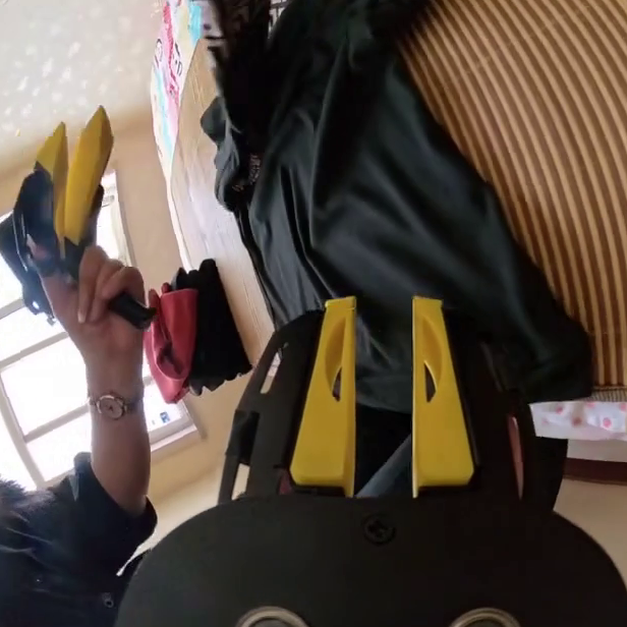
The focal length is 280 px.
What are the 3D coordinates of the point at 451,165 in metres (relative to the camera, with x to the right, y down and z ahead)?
(0.085, -0.097, 0.153)

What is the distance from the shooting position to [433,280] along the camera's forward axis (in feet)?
0.642

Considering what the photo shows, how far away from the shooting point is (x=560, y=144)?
96 millimetres

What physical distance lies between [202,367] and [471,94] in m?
0.747

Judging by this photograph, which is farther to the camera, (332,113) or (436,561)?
(332,113)

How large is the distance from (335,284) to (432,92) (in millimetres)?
185

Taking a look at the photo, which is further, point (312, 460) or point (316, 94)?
point (316, 94)

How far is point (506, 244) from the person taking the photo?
14.5 centimetres

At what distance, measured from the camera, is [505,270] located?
15.1cm

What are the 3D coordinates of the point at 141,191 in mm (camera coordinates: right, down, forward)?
(-1048, -690, 1473)

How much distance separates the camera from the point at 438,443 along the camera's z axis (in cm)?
6.2

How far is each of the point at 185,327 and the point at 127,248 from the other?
1.170 meters

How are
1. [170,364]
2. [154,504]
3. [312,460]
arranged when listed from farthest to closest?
[154,504] → [170,364] → [312,460]

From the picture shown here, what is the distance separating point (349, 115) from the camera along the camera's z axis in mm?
204

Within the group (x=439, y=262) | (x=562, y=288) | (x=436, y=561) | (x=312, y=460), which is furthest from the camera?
(x=439, y=262)

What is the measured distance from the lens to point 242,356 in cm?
77.2

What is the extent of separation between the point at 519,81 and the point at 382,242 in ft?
0.506

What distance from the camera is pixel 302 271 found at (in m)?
0.310

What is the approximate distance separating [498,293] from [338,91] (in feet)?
0.674

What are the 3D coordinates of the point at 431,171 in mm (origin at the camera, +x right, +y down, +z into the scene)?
(77, -98, 168)

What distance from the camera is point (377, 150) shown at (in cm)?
19.7

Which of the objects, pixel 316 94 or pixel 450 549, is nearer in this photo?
pixel 450 549

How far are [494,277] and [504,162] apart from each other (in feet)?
0.246
